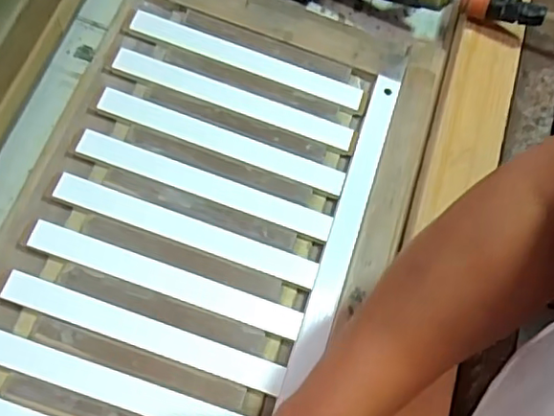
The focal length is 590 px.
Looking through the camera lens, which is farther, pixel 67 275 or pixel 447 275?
pixel 67 275

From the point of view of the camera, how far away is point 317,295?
0.495m

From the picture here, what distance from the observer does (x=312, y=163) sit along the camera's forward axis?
546mm

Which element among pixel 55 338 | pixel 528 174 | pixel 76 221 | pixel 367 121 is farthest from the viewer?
pixel 367 121

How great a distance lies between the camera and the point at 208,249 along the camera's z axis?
497 mm

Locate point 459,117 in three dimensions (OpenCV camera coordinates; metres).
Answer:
(0.168, -0.082, 0.559)

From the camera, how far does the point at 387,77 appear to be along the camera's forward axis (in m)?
0.592

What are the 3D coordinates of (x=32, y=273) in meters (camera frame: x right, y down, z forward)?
(-0.195, 0.052, 0.466)

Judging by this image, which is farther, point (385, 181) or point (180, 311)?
point (385, 181)

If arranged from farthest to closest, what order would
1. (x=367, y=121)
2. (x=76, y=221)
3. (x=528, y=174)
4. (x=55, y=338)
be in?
1. (x=367, y=121)
2. (x=76, y=221)
3. (x=55, y=338)
4. (x=528, y=174)

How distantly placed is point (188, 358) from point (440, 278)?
21.4 cm

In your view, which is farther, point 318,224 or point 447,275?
point 318,224

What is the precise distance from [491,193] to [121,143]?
319mm

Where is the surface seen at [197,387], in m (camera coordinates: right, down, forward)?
(-0.061, 0.139, 0.449)

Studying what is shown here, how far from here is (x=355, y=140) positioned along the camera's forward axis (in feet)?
1.848

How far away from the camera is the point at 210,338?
1.525ft

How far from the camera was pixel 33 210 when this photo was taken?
49.8 cm

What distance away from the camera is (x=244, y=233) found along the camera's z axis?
0.507 metres

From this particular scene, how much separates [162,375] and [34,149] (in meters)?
0.244

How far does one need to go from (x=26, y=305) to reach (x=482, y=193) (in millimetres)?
343

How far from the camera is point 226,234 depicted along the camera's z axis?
0.503m

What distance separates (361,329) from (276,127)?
0.245 meters

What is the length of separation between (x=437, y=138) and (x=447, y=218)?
0.680ft
